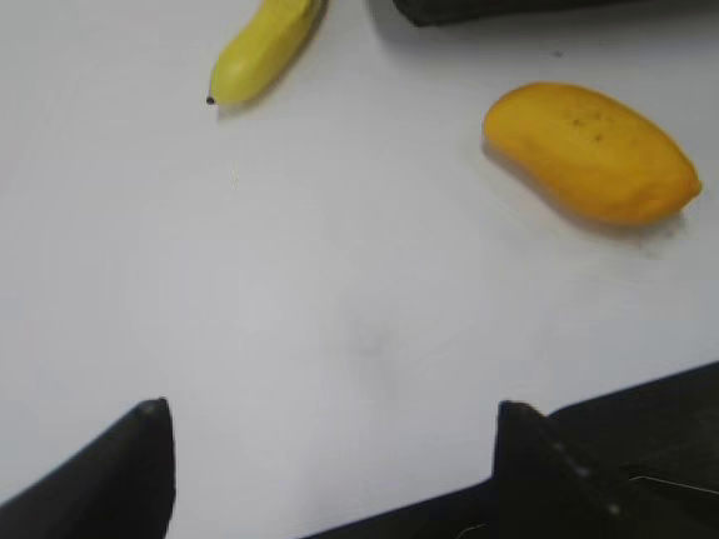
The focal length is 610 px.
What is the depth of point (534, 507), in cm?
9.9
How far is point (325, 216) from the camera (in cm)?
42.9
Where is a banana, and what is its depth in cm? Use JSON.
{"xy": [261, 51], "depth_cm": 43.0}
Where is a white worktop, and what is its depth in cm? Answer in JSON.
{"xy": [294, 314], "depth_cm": 40.4}
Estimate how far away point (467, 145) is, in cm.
44.0
